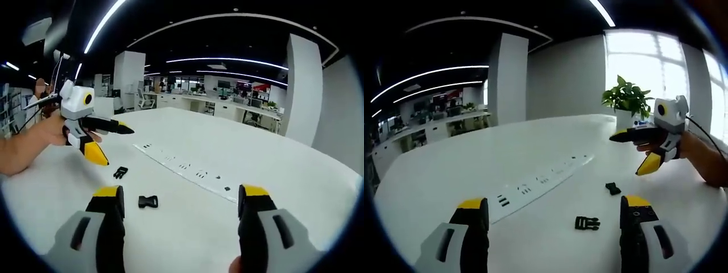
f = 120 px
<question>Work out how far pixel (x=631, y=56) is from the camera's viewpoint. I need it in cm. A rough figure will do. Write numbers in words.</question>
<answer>one hundred forty-four centimetres</answer>
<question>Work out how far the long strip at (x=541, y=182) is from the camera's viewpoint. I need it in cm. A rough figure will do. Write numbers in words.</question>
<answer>twenty-one centimetres</answer>
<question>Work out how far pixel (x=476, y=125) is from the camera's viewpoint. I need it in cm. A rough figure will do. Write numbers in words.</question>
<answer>three hundred forty-two centimetres</answer>
